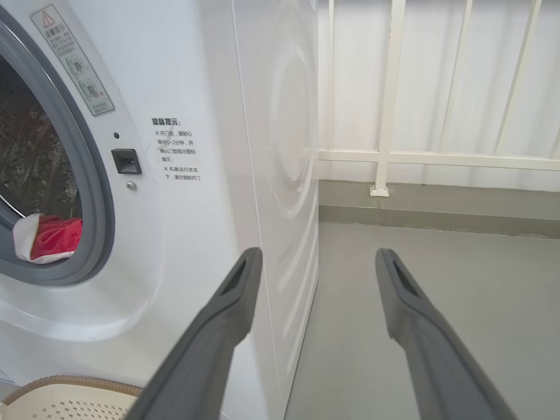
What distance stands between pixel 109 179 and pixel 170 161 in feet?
0.30

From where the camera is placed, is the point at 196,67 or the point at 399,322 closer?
the point at 399,322

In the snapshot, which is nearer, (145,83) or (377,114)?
(145,83)

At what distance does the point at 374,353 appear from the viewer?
59.4 cm

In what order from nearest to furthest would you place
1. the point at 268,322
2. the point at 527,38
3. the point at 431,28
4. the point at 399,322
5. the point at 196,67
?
the point at 399,322, the point at 196,67, the point at 268,322, the point at 527,38, the point at 431,28

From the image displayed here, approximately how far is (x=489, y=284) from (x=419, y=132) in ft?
2.18

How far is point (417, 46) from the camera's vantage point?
1039mm

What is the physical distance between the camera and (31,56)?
250mm

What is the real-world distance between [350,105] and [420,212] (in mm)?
509

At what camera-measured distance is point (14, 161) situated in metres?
0.59

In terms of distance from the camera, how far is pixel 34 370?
19.40 inches

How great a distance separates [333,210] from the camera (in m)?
1.13

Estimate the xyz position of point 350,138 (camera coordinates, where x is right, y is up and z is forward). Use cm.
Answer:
(29.7, 30.2, 121.4)

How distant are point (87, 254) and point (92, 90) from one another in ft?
0.60

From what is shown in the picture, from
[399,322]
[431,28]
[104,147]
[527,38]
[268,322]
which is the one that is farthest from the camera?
[431,28]

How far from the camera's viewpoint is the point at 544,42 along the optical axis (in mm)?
902

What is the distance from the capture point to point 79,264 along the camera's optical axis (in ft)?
1.15

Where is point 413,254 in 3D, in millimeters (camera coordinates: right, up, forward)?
(447, -149, 914)

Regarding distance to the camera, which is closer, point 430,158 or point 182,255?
point 182,255

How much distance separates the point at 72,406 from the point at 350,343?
0.53 m

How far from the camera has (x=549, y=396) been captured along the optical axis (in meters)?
0.46

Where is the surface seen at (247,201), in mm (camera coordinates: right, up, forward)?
(-31, 8, 273)

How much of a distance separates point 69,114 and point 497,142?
4.095ft
